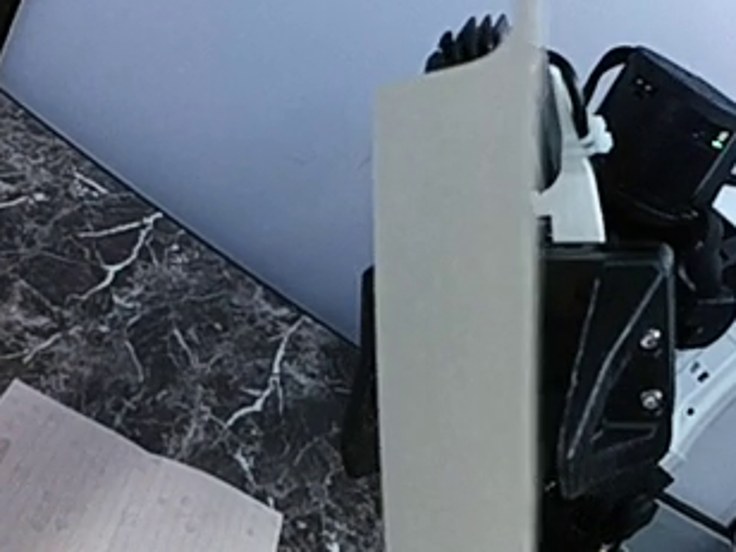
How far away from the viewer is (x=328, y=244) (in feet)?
2.73

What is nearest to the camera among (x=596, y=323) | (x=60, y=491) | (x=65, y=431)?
(x=596, y=323)

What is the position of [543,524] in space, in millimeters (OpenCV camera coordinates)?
(128, 189, 591)

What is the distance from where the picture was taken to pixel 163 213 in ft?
2.62

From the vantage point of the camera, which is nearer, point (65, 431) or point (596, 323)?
point (596, 323)

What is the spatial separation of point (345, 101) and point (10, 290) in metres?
0.36

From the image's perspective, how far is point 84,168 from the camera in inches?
30.75

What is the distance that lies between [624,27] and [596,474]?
559mm

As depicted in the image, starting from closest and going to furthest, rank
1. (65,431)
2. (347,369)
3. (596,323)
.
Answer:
(596,323), (65,431), (347,369)

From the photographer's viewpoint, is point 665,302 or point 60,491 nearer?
point 665,302

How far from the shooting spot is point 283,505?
1.855 ft

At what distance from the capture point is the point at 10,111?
0.78 m

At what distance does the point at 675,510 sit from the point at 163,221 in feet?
1.99

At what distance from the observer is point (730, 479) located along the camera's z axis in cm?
79.9

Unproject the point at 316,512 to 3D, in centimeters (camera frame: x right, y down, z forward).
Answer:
(-3.9, 16.9, 57.5)

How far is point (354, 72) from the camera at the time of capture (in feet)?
2.52

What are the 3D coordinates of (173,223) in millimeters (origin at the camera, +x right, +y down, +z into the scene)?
(-191, -49, 790)

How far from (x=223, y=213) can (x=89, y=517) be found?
44.4 cm

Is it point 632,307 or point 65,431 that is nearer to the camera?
point 632,307

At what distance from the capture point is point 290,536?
1.775ft

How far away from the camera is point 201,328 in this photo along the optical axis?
681 mm

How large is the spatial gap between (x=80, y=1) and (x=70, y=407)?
500 millimetres
